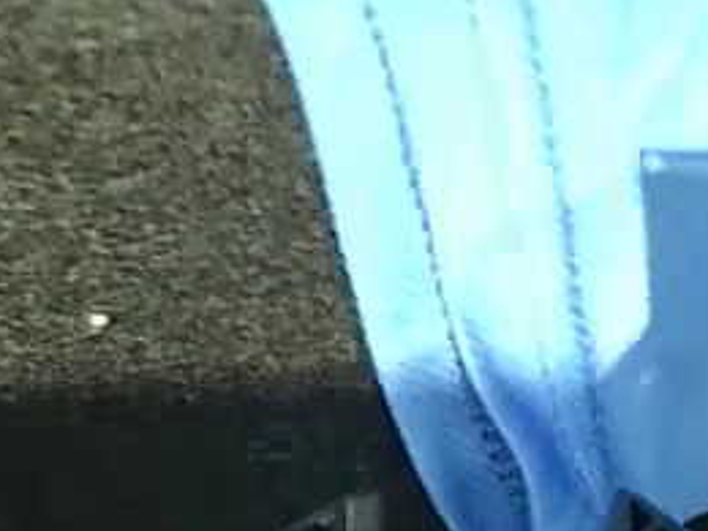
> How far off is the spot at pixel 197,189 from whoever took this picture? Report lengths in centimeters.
15.4 centimeters.
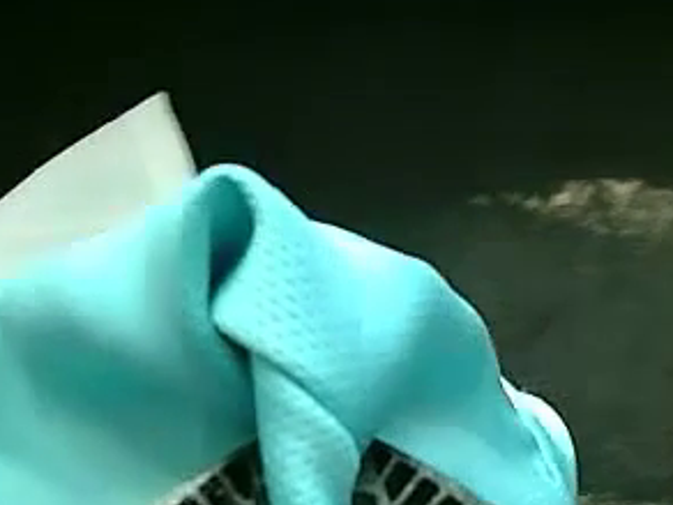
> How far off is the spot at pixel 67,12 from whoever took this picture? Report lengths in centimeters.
47.2 centimeters.
